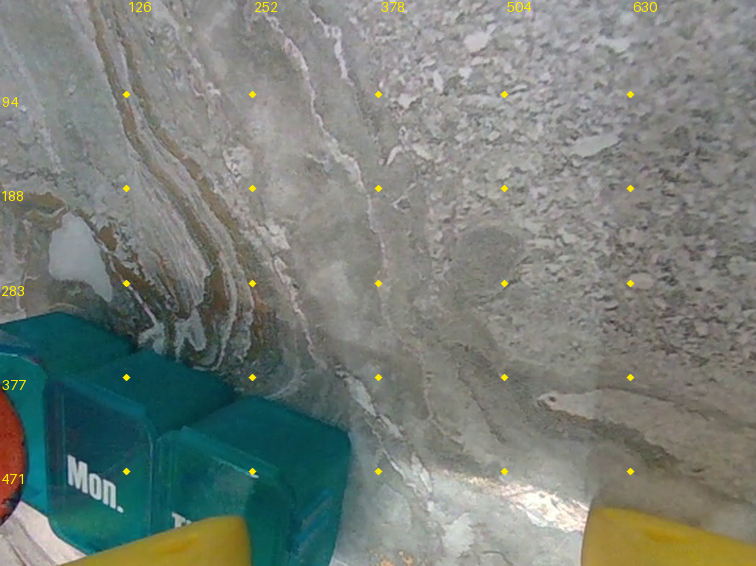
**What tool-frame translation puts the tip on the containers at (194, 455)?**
left by 3.7 cm; up by 1.2 cm; forward by 0.7 cm

